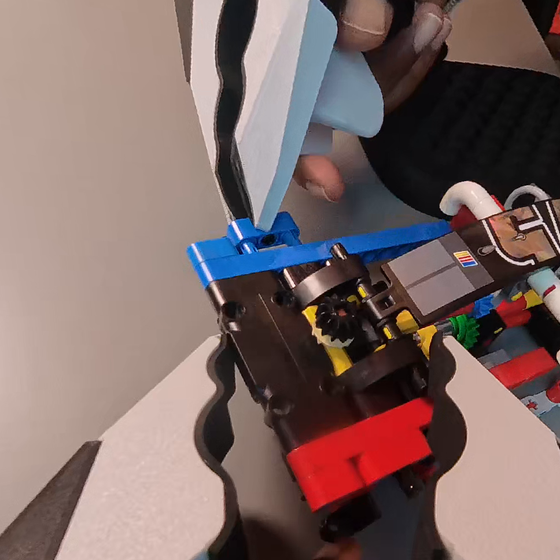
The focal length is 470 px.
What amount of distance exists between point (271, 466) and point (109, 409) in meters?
0.059

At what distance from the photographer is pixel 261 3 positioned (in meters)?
0.165

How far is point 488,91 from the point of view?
1.009ft

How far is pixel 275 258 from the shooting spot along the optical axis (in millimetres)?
152

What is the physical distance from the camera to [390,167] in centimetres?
26.0

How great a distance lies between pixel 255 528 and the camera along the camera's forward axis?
0.462 feet

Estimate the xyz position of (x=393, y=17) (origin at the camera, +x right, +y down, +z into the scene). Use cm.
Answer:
(4.0, -8.5, 17.8)

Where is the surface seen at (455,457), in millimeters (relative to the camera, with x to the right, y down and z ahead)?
(36, 36, 86)

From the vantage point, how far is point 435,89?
0.299m

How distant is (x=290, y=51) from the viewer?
15.3 cm

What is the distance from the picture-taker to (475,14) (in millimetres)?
428

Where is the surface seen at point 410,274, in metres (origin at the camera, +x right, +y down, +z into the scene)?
(0.039, 0.000, 0.138)

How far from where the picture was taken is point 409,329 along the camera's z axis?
13.6cm
